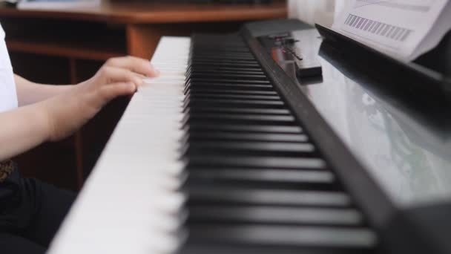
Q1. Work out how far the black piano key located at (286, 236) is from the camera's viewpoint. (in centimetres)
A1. around 33.4 cm

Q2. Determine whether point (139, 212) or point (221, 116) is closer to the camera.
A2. point (139, 212)

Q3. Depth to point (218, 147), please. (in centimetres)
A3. around 39.8 cm

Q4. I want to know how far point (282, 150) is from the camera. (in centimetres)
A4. around 39.6 cm

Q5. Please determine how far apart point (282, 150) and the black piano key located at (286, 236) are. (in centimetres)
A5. around 7.4 cm

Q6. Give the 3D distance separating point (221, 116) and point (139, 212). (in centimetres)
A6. around 11.2 cm

